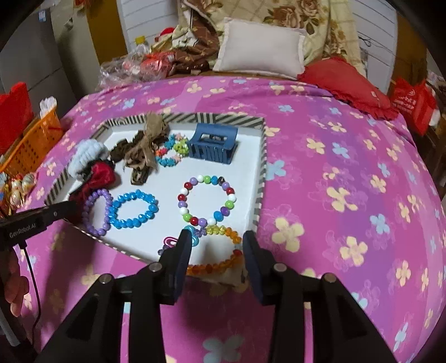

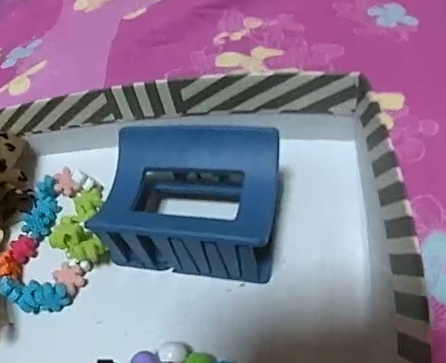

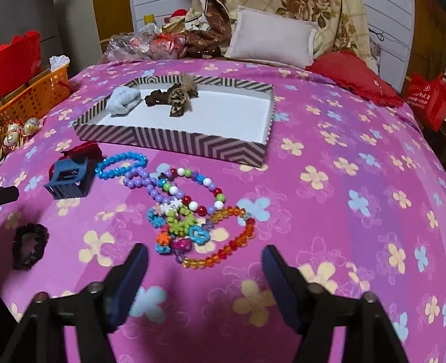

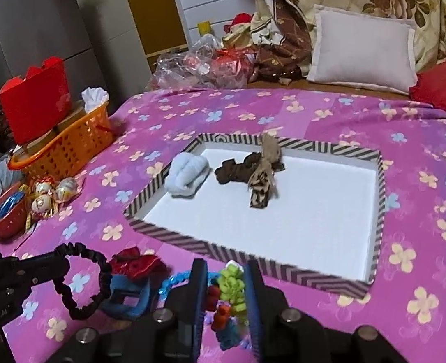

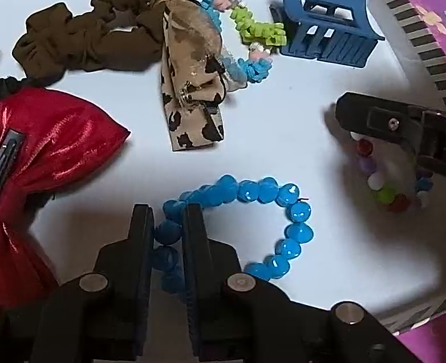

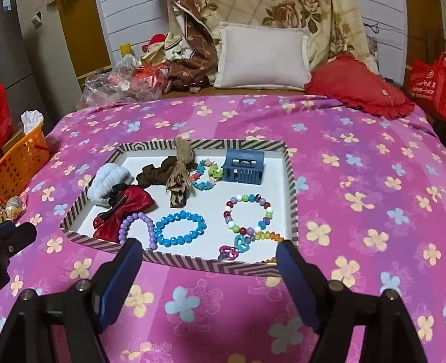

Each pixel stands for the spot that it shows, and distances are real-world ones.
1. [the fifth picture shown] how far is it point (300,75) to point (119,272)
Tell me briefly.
Point (300,75) and point (119,272) sit about 15.4 centimetres from each other.
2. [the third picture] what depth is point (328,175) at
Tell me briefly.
The depth of point (328,175) is 24.8 centimetres.
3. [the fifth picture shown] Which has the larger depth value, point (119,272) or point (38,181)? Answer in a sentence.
Given point (119,272) and point (38,181), the farther one from the lens is point (38,181).
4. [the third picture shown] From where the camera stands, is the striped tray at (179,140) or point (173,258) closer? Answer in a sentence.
Looking at the striped tray at (179,140) and point (173,258), what sits nearer the lens is point (173,258).
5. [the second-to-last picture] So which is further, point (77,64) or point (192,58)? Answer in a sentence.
Measured from the camera, the farther of point (77,64) and point (192,58) is point (77,64).
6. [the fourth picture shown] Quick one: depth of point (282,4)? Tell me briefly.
The distance from the camera to point (282,4) is 76.9 centimetres.
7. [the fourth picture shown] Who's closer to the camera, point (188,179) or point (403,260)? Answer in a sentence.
Of point (188,179) and point (403,260), the lower depth value goes to point (403,260).
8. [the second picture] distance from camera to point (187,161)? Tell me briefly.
The camera's distance to point (187,161) comes out to 15.0 centimetres.
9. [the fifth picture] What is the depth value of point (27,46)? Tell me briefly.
The camera is separated from point (27,46) by 14.3 centimetres.
